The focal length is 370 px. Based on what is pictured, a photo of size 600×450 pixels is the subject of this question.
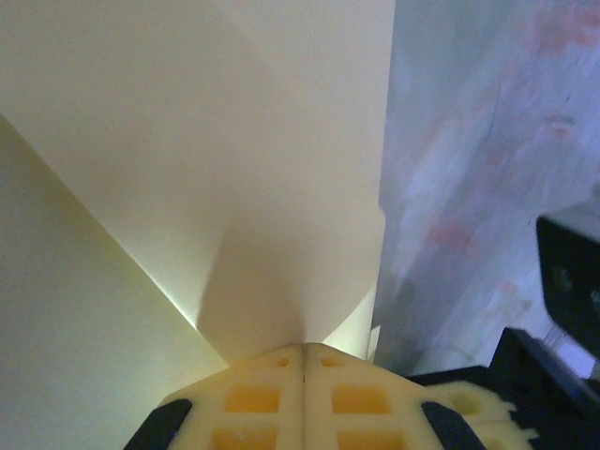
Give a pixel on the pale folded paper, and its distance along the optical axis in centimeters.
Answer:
(235, 178), 6.8 centimeters

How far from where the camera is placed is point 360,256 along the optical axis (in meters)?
0.105

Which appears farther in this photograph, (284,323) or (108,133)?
(284,323)

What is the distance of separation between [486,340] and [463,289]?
90 millimetres

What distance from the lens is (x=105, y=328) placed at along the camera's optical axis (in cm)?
6.0

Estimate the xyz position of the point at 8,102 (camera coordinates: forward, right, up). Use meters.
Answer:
(0.044, -0.035, 0.015)

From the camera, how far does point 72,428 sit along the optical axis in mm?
62

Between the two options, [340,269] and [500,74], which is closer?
[340,269]

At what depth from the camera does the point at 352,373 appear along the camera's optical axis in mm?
74

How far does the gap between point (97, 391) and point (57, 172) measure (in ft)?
0.126

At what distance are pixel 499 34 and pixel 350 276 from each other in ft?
0.321

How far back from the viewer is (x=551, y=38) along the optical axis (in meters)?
0.159

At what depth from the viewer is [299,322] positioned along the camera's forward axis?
9.4cm

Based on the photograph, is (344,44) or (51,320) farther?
(344,44)

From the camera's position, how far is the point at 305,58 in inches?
2.81

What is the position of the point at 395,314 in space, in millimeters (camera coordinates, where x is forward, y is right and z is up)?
(134, 35, -33)

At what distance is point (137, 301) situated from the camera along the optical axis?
6.3 centimetres

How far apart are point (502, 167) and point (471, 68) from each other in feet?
0.207
